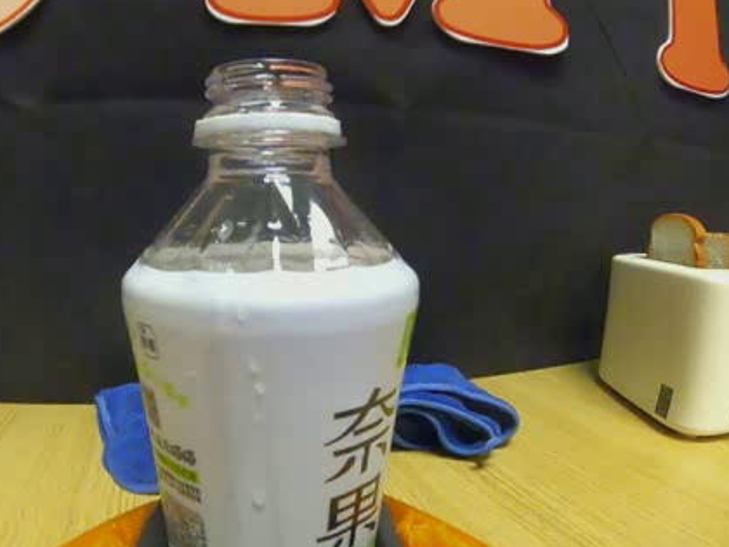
[request] Is pixel [0, 197] farther from the camera than pixel [599, 389]? (Y/N)
[reply] N.
[request] Using depth, how far is pixel [426, 502] from pixel [544, 183]? In centimetres, please.
[reply] 37.3 cm.
[request] Distance of pixel [377, 363] from camera < 20 cm? (Y/N)
[reply] Y.
